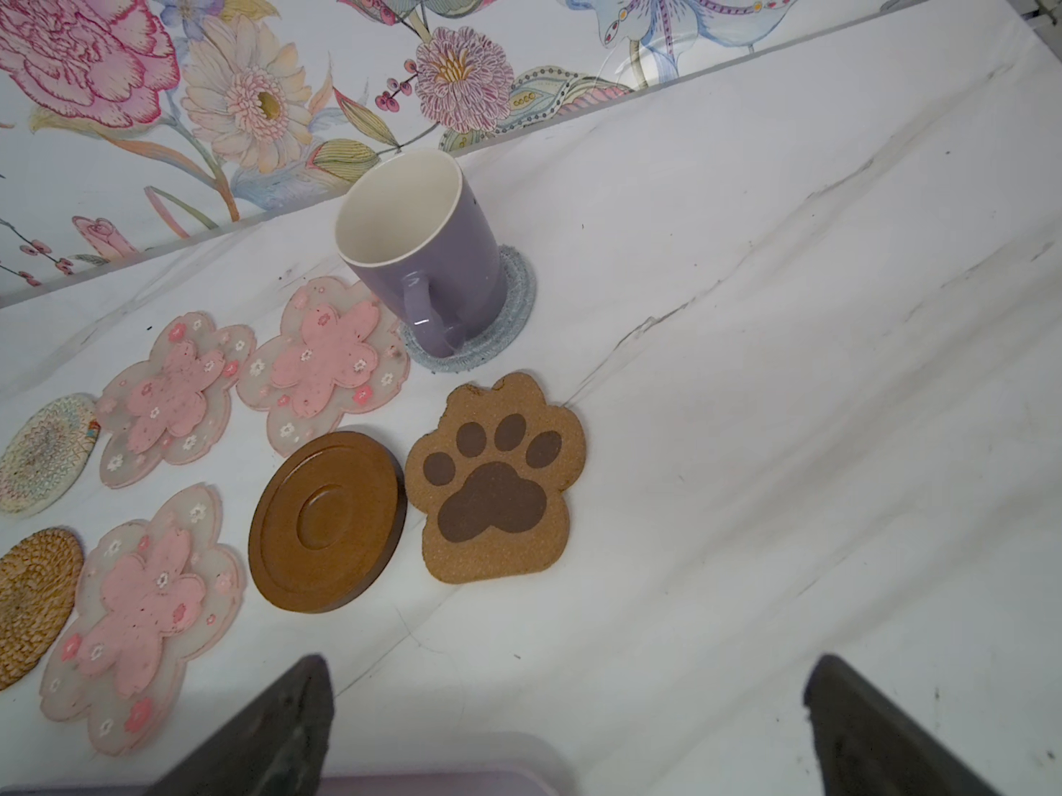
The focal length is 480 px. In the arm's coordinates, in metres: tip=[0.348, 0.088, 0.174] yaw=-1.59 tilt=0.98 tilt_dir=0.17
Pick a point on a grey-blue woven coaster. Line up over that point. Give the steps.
Grey-blue woven coaster: pixel (483, 349)
Going straight down, the gripper lands at: (650, 681)
Error right in the image ≈ -0.097 m
Error up in the image ≈ 0.191 m
Image right, in the arm's axes = (cos(yaw), sin(yaw)) = (cos(-1.59), sin(-1.59)) = (-0.019, -1.000)
Image up, in the arm's axes = (-sin(yaw), cos(yaw)) = (1.000, -0.019)
Move = error right × image right + error up × image up = -0.097 × (-0.019, -1.000) + 0.191 × (1.000, -0.019) = (0.193, 0.093) m
Target = tip + move = (0.348, 0.088) + (0.193, 0.093) = (0.541, 0.181) m
Length of the move = √(0.193² + 0.093²) = 0.214 m
Already lined up (within 0.02 m)? 0.214 ≥ 0.02, so no
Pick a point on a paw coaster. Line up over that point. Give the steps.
Paw coaster: pixel (493, 465)
Going straight down, the gripper lands at: (650, 681)
Error right in the image ≈ -0.085 m
Error up in the image ≈ 0.110 m
Image right, in the arm's axes = (cos(yaw), sin(yaw)) = (cos(-1.59), sin(-1.59)) = (-0.019, -1.000)
Image up, in the arm's axes = (-sin(yaw), cos(yaw)) = (1.000, -0.019)
Move = error right × image right + error up × image up = -0.085 × (-0.019, -1.000) + 0.110 × (1.000, -0.019) = (0.112, 0.083) m
Target = tip + move = (0.348, 0.088) + (0.112, 0.083) = (0.460, 0.171) m
Length of the move = √(0.112² + 0.083²) = 0.139 m
Already lined up (within 0.02 m)? 0.139 ≥ 0.02, so no
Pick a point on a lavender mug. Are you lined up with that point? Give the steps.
Lavender mug: pixel (431, 282)
Going straight down, the gripper lands at: (650, 681)
Error right in the image ≈ -0.100 m
Error up in the image ≈ 0.191 m
Image right, in the arm's axes = (cos(yaw), sin(yaw)) = (cos(-1.59), sin(-1.59)) = (-0.019, -1.000)
Image up, in the arm's axes = (-sin(yaw), cos(yaw)) = (1.000, -0.019)
Move = error right × image right + error up × image up = -0.100 × (-0.019, -1.000) + 0.191 × (1.000, -0.019) = (0.193, 0.096) m
Target = tip + move = (0.348, 0.088) + (0.193, 0.096) = (0.541, 0.184) m
Length of the move = √(0.193² + 0.096²) = 0.216 m
Lined up (within 0.02 m)? 0.216 ≥ 0.02, so no
